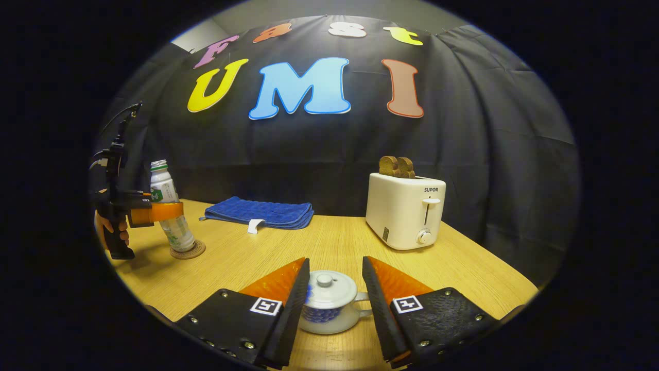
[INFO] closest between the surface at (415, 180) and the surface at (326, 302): the surface at (326, 302)
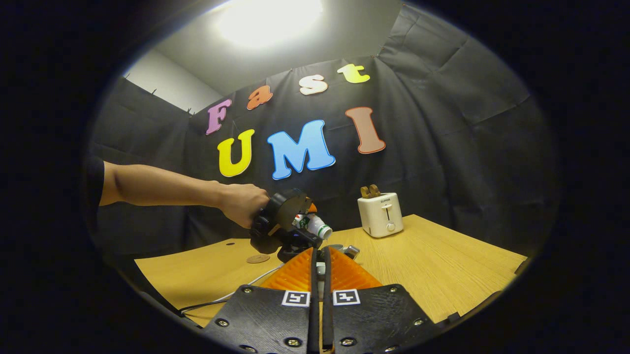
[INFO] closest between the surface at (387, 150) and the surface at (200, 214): the surface at (387, 150)
